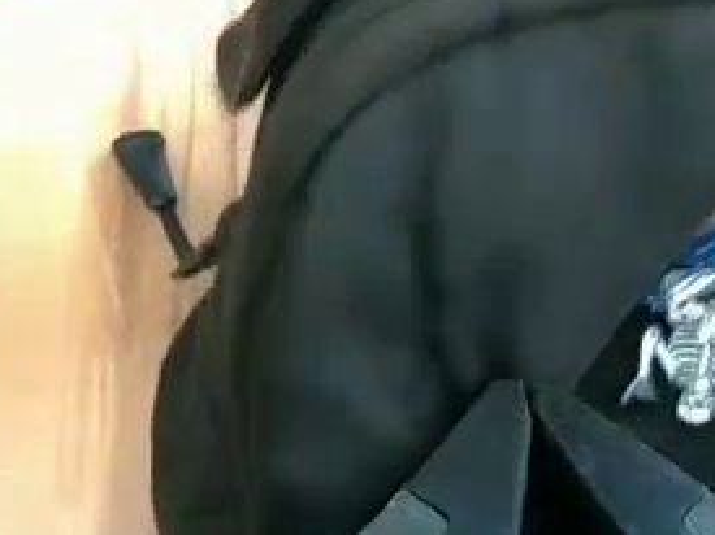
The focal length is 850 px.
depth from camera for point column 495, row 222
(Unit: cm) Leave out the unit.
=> 10.9
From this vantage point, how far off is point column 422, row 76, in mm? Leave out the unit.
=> 116
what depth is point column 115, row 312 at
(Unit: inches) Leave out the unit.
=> 8.3
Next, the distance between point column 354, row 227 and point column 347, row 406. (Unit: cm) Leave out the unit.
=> 2.3
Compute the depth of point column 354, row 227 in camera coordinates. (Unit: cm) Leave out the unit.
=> 11.2
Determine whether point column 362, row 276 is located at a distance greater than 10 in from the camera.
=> no
